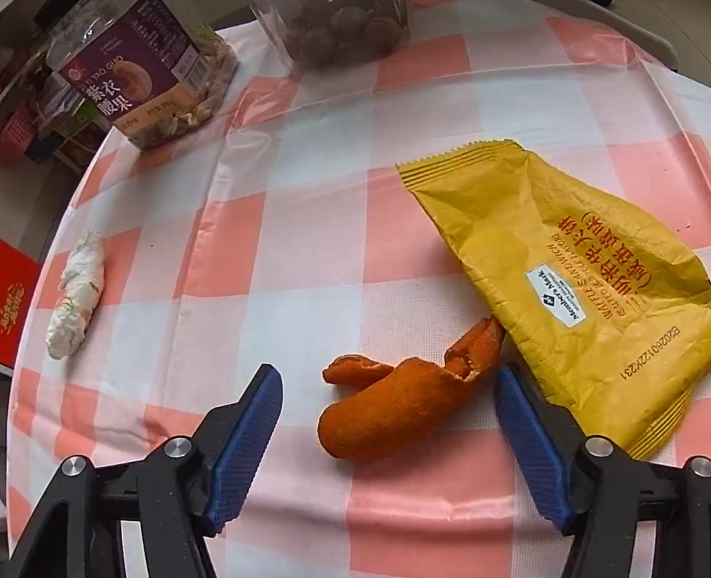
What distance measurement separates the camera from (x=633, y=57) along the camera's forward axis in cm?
13.9

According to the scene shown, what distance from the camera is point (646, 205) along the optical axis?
11.8cm

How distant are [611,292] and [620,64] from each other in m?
0.137

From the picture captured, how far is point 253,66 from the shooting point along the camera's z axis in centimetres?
27.1

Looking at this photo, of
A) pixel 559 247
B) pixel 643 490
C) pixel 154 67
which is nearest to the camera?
pixel 643 490

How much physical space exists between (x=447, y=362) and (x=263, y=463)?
3.29 inches

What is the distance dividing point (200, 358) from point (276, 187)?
0.308 ft

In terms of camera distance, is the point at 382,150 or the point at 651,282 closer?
the point at 651,282

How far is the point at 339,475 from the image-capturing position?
125 millimetres

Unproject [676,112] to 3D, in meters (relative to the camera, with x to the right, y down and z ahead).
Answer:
(0.150, -0.083, 0.119)

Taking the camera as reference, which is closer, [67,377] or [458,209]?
[458,209]

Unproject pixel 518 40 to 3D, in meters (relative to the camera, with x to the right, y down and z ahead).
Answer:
(0.093, -0.146, 0.177)

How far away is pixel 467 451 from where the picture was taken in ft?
0.372

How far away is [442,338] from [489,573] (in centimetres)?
8.5

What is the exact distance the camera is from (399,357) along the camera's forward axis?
0.136 metres

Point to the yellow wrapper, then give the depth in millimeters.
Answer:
(572, 286), 113 millimeters

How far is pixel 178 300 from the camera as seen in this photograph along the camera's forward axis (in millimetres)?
188

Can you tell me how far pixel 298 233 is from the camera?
0.577ft
